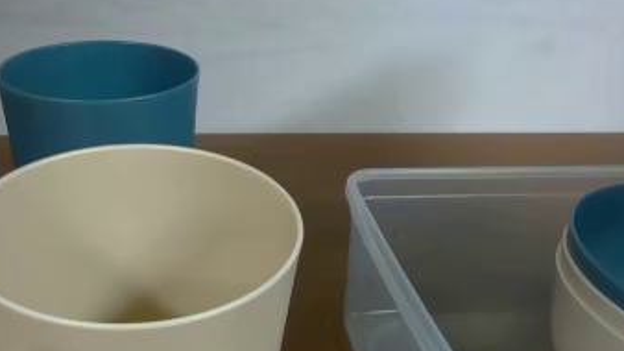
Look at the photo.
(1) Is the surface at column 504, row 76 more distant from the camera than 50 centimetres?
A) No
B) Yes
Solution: B
